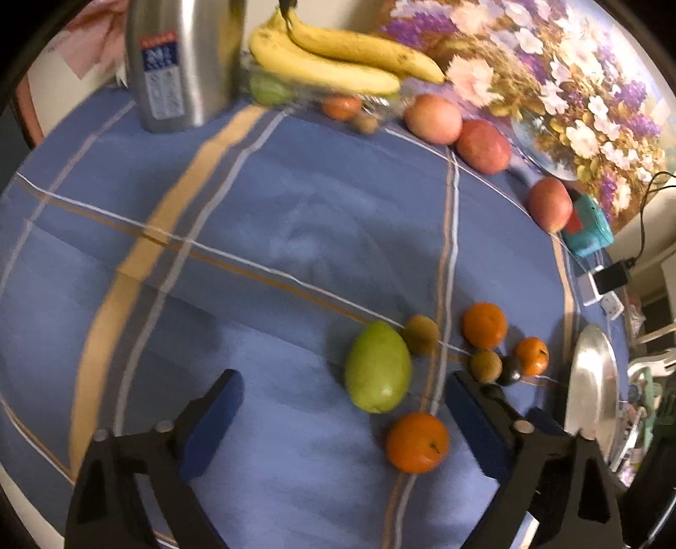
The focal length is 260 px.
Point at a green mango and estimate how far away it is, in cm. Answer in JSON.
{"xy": [379, 361], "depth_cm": 13.2}
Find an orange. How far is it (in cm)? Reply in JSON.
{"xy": [416, 444], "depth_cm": 12.5}
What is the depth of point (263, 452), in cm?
12.8
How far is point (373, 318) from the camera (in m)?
0.173
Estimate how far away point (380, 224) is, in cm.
20.0
